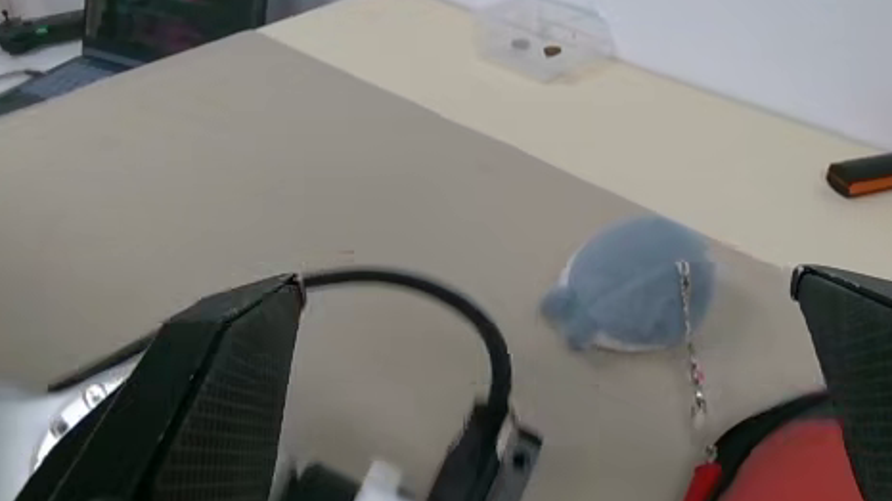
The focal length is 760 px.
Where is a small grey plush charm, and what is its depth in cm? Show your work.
Position in the image: (615, 299)
Opposite edges: (557, 283), (713, 283)
Size in the image = 713 - 557 = 156 px
True size ≈ 9.6 cm
Depth = focal length × true size / size in the image = 760 × 9.6 / 156 = 46.8 cm
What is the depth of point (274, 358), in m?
0.093
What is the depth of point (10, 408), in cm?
24.2
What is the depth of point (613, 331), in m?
0.453
